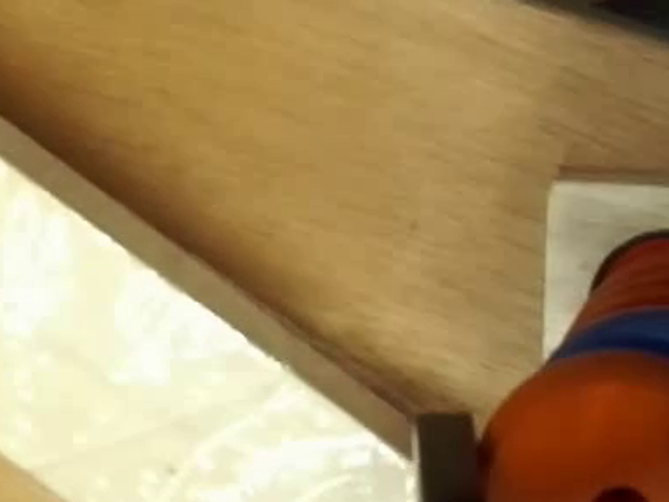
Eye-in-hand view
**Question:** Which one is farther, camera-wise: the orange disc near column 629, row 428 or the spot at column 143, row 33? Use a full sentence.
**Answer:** Of the orange disc near column 629, row 428 and the spot at column 143, row 33, the more remote from the camera is the spot at column 143, row 33.

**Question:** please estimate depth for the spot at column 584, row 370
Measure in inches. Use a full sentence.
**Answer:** In camera coordinates, the spot at column 584, row 370 has a depth of 6.1 in.

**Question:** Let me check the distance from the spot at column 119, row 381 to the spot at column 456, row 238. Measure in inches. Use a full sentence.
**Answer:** The estimated distance from the spot at column 456, row 238 to the spot at column 119, row 381 is 2.6 in.

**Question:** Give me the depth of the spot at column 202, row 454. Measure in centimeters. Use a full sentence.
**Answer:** Looking through the camera, the spot at column 202, row 454 is about 23.5 cm away.

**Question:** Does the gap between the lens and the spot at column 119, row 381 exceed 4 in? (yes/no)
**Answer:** Yes

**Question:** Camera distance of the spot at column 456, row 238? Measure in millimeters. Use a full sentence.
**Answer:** Looking through the camera, the spot at column 456, row 238 is about 233 mm away.

